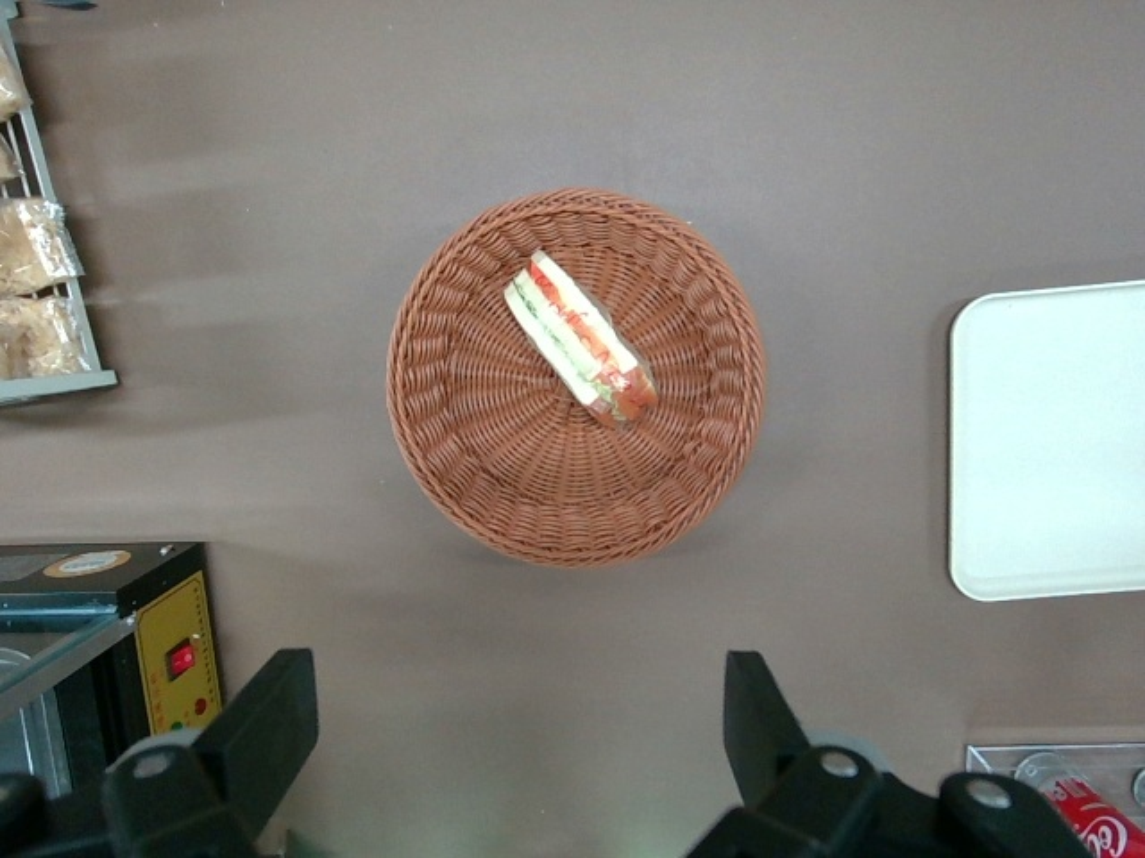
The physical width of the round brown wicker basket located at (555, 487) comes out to 29.0 centimeters.
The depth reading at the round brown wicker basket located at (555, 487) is 59.5 centimeters.
